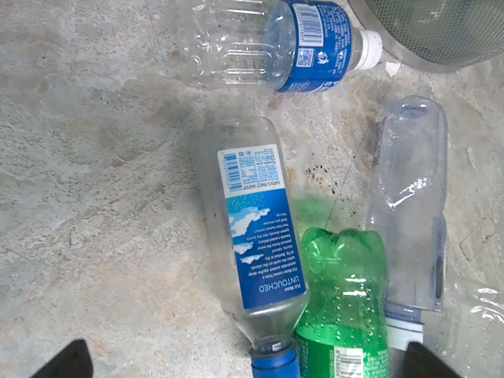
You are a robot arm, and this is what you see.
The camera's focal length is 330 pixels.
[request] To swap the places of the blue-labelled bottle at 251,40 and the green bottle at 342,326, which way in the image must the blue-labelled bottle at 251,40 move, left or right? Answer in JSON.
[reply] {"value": "right"}
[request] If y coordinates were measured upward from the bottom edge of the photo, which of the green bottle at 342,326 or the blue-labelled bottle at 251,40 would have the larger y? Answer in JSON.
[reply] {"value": "the blue-labelled bottle"}
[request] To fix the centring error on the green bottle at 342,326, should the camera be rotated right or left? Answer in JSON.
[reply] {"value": "right"}
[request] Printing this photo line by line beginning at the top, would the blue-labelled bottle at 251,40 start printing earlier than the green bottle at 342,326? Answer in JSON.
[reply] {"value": "yes"}
